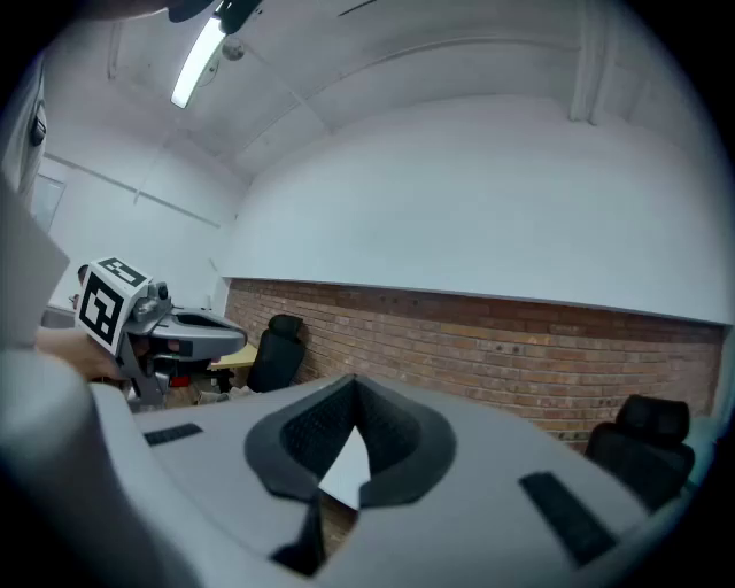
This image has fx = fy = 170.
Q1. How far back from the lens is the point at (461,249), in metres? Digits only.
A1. 0.72

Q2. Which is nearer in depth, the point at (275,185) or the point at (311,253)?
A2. point at (311,253)

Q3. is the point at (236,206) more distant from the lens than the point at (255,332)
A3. yes

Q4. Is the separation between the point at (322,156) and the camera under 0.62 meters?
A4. no

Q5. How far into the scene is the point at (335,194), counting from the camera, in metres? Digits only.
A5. 1.17

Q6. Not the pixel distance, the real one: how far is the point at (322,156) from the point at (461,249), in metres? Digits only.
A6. 1.56

